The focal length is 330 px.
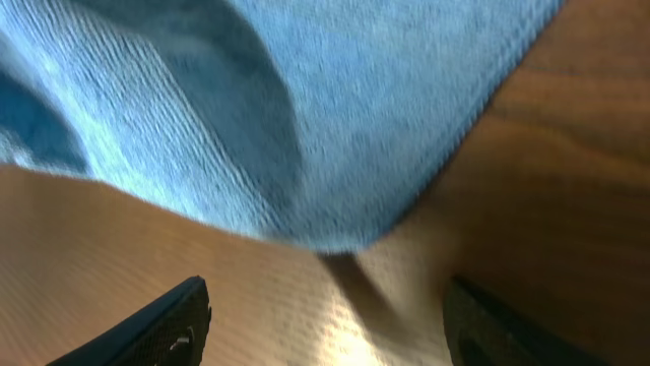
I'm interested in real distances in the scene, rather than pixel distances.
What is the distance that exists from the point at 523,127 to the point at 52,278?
0.957ft

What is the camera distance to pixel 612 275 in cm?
7.8

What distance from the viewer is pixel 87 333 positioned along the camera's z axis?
197 millimetres

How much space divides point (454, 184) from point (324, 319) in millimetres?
64

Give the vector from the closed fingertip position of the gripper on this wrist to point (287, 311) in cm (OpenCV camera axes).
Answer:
(-1.3, 1.4, 3.0)

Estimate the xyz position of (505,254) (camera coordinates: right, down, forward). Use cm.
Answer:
(5.0, 2.0, 9.0)

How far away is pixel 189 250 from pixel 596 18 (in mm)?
169

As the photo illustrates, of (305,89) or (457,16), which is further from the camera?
(305,89)

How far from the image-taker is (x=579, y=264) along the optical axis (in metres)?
0.082

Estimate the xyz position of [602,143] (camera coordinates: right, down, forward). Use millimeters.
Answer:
(70, -9, 81)

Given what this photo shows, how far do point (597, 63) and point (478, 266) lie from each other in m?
0.061

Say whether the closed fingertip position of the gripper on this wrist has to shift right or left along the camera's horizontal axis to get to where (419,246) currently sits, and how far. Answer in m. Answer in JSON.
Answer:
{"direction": "right", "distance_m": 0.031}

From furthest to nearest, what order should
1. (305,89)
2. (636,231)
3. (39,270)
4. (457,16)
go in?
(39,270)
(305,89)
(457,16)
(636,231)

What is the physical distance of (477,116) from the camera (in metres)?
0.097

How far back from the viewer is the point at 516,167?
91mm

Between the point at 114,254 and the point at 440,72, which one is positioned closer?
the point at 440,72

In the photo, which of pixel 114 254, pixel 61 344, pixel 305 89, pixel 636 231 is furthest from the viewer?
pixel 61 344

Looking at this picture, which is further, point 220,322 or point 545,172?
point 220,322

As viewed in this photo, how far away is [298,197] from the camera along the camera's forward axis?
0.121 m

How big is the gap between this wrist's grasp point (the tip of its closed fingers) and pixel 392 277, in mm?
26

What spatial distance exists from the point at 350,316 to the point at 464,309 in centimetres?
4.4

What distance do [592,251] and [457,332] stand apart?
3.9 cm

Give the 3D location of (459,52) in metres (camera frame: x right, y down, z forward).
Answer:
(0.041, -0.038, 0.097)

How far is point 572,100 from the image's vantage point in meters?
0.085

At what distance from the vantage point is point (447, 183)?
0.326 ft

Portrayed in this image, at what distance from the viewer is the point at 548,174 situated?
86 mm

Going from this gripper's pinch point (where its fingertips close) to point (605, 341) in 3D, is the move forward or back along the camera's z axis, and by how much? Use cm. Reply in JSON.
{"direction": "back", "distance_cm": 1.7}
